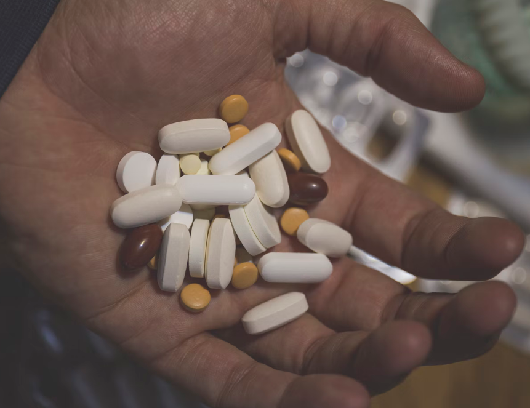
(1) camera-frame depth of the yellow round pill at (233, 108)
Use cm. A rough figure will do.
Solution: 19 cm
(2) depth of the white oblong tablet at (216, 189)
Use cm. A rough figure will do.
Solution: 18 cm
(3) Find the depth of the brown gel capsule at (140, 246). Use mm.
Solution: 171 mm
